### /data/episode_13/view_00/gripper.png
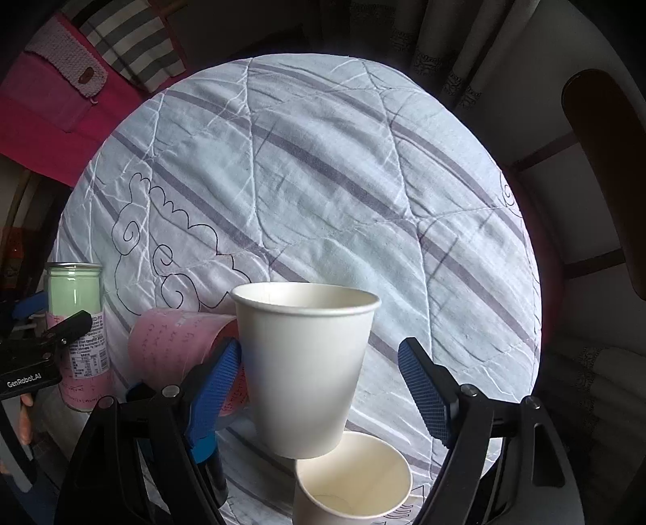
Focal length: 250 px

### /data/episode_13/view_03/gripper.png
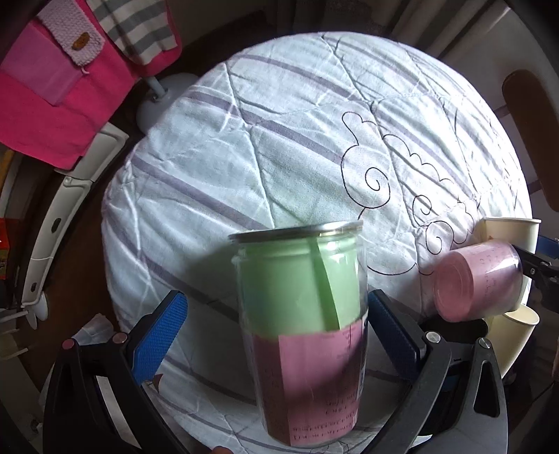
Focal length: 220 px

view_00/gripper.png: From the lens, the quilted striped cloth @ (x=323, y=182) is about fifteen centimetres away.
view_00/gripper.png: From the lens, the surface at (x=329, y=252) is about fifteen centimetres away.
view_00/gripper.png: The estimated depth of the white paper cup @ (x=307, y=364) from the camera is nine centimetres.
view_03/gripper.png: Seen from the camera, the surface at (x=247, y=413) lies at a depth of thirteen centimetres.
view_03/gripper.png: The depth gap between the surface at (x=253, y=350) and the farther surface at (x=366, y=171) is five centimetres.
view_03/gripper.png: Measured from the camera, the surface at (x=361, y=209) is thirteen centimetres away.
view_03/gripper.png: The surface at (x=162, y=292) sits thirteen centimetres from the camera.
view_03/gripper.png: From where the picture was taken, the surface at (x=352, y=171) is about thirteen centimetres away.
